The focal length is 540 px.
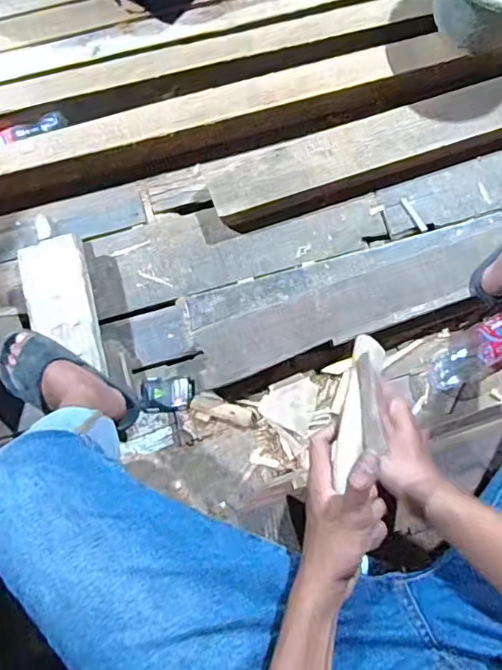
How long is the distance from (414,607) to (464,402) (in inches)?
26.25

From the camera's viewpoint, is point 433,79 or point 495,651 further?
point 433,79

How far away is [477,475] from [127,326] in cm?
75.4

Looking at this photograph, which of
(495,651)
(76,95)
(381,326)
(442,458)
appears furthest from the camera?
(76,95)

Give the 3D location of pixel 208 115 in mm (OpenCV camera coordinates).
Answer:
(-87, -461, 1108)

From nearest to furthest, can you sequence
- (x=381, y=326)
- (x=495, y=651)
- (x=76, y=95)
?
(x=495, y=651), (x=381, y=326), (x=76, y=95)

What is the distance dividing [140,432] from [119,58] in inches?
30.41

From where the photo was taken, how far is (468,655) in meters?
0.45

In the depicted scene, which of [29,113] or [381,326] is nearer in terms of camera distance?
[381,326]

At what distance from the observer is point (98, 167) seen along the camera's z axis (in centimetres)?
114.1

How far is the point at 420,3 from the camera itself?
3.492ft

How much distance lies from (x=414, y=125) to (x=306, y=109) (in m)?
0.23

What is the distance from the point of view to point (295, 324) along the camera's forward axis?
1.04m

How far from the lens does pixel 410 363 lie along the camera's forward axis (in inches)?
42.32

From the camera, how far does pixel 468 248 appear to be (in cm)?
100.0

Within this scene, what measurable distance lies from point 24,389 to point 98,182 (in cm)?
46.6

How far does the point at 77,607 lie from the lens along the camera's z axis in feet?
1.52

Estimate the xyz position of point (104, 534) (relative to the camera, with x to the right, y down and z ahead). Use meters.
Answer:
(-0.123, 0.169, 0.490)

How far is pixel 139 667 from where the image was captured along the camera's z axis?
0.45m

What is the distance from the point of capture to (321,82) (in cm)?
109.6

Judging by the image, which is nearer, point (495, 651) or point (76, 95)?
point (495, 651)

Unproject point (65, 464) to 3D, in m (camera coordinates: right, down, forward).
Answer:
(-0.167, 0.116, 0.521)

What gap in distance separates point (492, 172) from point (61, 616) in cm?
114.3
